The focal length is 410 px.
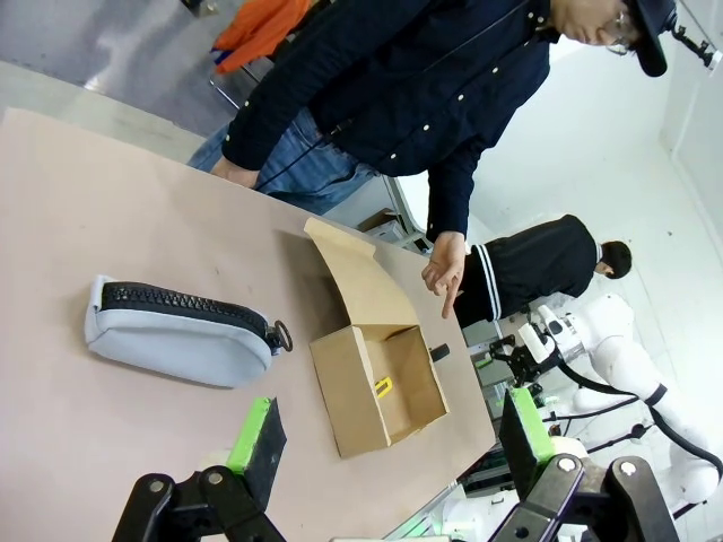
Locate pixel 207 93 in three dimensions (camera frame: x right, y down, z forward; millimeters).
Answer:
(-887, -1052, 2069)

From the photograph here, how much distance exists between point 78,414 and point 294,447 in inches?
11.29

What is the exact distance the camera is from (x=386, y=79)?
2.051 ft

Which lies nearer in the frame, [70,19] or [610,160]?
[70,19]

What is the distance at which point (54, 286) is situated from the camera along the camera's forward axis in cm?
32.5

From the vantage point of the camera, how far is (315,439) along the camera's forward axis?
1.782 ft

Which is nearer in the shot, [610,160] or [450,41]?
[450,41]

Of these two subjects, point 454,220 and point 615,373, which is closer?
point 615,373

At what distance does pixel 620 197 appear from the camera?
2.996m

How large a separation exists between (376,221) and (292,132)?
208.8 cm

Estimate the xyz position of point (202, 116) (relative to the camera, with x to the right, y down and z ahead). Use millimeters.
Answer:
(-853, -856, 1964)

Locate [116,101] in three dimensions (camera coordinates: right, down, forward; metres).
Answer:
(-1.098, -0.787, 1.484)

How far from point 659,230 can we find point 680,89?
3.983ft

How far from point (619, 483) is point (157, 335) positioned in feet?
1.235

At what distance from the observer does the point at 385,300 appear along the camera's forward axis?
713mm

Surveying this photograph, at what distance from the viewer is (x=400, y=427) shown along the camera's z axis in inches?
28.84

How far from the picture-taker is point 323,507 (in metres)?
0.496

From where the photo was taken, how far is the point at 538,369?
752mm

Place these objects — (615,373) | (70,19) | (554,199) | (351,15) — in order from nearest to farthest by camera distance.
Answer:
(351,15)
(615,373)
(70,19)
(554,199)

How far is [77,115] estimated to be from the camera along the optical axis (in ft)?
4.196

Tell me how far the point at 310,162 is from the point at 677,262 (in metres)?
3.291

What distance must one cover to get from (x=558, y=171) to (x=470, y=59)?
9.182 feet

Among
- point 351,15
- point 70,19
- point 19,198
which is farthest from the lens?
point 70,19
